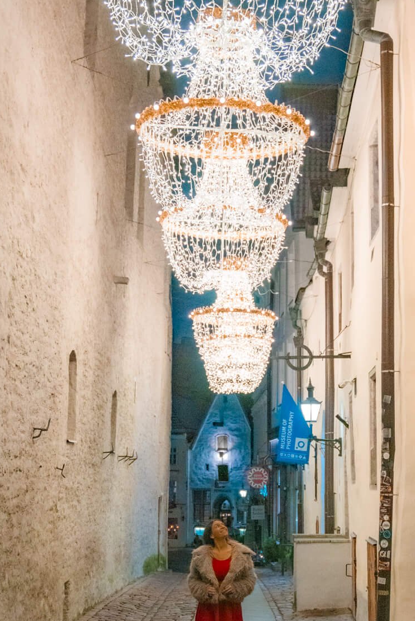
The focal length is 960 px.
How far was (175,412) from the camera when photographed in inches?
2499

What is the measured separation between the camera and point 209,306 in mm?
16672

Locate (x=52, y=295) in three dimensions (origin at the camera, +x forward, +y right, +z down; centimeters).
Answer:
(1198, -192, -19)

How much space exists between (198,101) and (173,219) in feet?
11.8

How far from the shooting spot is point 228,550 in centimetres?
815

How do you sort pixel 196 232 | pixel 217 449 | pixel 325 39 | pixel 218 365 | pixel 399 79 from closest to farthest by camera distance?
pixel 325 39 → pixel 399 79 → pixel 196 232 → pixel 218 365 → pixel 217 449

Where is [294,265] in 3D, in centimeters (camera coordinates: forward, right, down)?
(3282, 297, -154)

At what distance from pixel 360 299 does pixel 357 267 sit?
65 centimetres

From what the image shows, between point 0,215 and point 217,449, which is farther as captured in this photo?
point 217,449

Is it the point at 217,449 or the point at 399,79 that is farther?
the point at 217,449

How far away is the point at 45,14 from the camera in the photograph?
11139 mm

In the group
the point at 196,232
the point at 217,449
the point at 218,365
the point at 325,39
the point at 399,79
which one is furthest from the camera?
the point at 217,449

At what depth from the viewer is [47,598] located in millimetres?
11664

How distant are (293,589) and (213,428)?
143 ft

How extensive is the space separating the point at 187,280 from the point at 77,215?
2864 millimetres

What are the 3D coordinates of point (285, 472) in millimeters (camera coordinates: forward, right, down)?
(36801, 2961, 6119)

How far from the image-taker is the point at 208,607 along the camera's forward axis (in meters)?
7.85

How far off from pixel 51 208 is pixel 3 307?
2510 mm

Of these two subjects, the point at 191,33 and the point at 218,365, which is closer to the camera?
the point at 191,33

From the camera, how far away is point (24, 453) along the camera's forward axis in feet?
34.5

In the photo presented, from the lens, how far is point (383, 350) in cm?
1055

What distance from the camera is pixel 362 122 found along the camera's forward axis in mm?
14680

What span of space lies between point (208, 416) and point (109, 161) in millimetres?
46592
